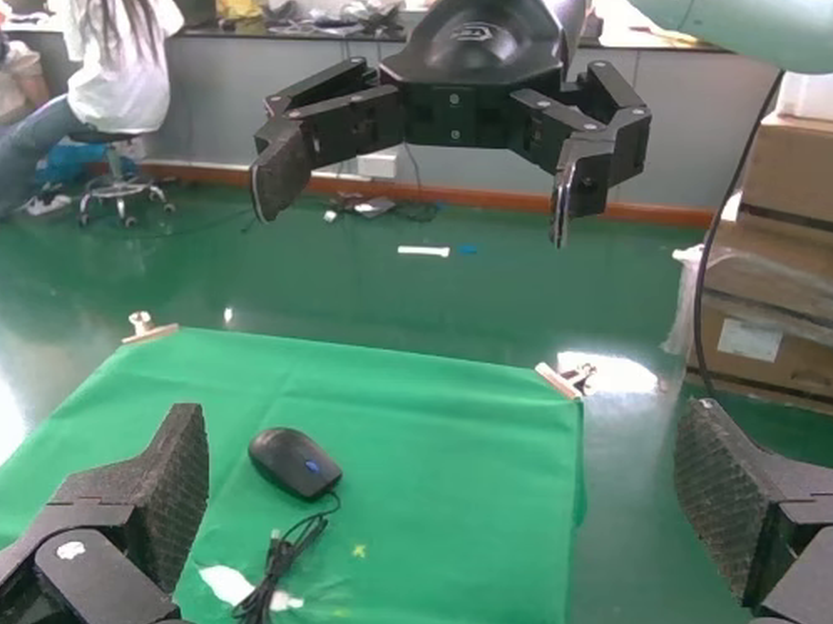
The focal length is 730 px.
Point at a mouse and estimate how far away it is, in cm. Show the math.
Pixel: (295, 462)
Opposite edges: (257, 435), (330, 489)
Size in the image = sqrt((330 - 257)^2 + (489 - 435)^2) = 91 px
Real size ≈ 9.2 cm
Distance from the camera = focal length * real size / size in the image = 730 * 9.2 / 91 = 73.8 cm
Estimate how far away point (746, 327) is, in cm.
189.6
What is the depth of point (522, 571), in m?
0.643
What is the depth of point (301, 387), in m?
0.865
